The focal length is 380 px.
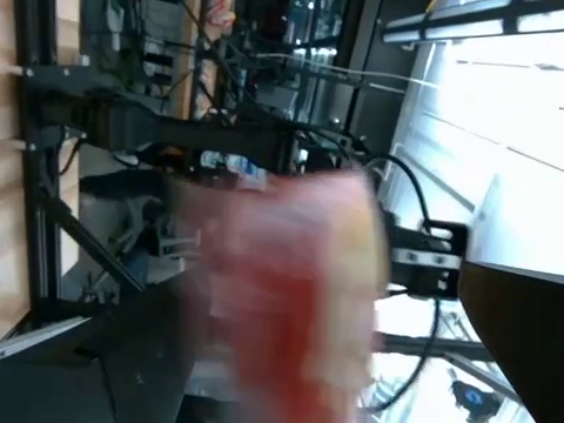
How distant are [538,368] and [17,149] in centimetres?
70.7

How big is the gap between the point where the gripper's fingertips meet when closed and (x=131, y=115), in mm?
592

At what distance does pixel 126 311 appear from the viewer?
7.9 centimetres

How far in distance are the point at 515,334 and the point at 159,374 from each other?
7.7 cm

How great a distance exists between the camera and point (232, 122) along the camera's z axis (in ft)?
2.093

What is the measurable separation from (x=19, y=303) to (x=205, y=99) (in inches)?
64.17

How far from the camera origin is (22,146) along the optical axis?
1.947ft

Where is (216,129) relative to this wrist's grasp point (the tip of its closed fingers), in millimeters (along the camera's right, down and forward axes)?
(-121, -154, 521)

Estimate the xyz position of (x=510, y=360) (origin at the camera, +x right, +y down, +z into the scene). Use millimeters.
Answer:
(52, 34, 84)

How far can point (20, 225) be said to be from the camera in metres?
0.647

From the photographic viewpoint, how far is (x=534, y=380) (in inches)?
2.99

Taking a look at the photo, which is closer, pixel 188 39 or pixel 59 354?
pixel 59 354

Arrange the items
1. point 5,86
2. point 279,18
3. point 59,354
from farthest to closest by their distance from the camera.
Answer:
1. point 279,18
2. point 5,86
3. point 59,354

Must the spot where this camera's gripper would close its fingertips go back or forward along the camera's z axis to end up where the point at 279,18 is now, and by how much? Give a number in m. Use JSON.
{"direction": "forward", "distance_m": 3.157}

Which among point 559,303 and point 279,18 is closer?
point 559,303

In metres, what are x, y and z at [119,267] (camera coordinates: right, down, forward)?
(-0.296, 0.102, 0.704)

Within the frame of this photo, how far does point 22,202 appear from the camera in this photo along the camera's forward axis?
0.643 metres

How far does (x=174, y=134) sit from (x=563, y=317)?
2.068ft

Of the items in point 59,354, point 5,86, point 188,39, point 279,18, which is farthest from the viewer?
point 279,18

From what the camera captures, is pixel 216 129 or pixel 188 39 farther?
pixel 188 39

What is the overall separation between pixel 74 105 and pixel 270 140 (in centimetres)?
30.5

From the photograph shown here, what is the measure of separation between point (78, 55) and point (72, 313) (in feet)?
1.583

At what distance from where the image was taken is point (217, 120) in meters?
0.640

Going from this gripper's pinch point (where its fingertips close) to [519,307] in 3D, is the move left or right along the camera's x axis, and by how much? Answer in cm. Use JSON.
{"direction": "right", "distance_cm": 3.6}

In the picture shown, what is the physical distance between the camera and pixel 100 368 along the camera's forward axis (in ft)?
0.203

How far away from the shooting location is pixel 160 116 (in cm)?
64.2

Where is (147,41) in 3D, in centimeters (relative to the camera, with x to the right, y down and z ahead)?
(-96.1, -121.6, 277.0)
